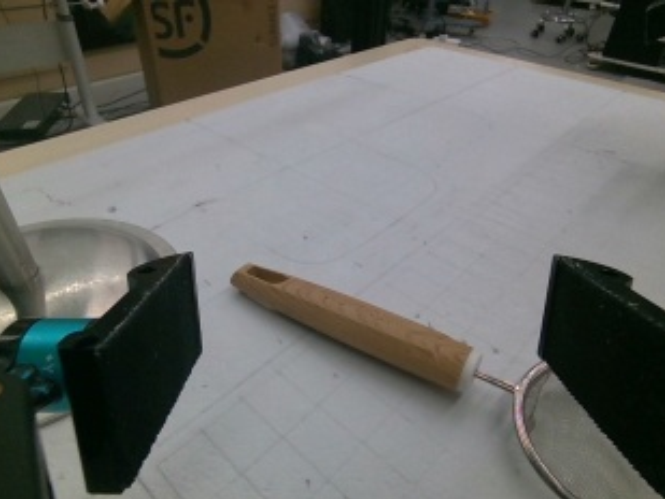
With the gripper opened to 0.8cm, will the handle fit between the fingers? True or false?
False.
How much distance separates the camera from the handle?
20.1cm.
Give me a length estimate for the handle.
12.1cm.
